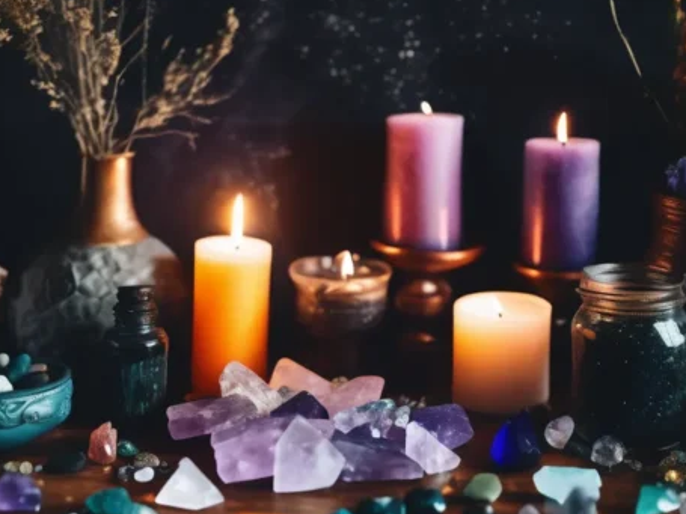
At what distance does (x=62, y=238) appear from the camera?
1.43 meters

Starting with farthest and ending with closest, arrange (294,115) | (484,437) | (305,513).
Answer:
(294,115), (484,437), (305,513)

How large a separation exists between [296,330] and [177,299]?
0.71 feet

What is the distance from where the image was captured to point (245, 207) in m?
1.56

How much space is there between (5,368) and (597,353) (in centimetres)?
66

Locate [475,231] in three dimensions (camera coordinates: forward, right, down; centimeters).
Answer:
(158, 18, -4)

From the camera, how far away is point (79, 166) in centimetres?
154

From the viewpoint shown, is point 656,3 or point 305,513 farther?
point 656,3

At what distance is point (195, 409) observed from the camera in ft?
4.19

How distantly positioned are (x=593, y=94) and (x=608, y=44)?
67 millimetres

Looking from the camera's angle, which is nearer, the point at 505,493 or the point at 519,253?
the point at 505,493

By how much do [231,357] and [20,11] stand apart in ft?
1.57

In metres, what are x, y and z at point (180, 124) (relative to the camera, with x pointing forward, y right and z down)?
(1.54, -0.22, -0.18)

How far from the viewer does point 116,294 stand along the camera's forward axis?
1357mm

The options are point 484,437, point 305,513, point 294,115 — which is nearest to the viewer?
point 305,513

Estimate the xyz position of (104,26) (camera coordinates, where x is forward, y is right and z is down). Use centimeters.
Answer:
(148, -31, -30)

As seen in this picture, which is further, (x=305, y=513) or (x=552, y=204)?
(x=552, y=204)

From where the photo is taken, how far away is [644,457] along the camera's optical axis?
4.12 ft

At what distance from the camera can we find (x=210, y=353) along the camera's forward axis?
141 cm

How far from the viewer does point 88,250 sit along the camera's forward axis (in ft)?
4.60

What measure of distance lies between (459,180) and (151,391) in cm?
47

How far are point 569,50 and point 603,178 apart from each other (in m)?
0.18

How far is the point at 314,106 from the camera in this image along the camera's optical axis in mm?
1541
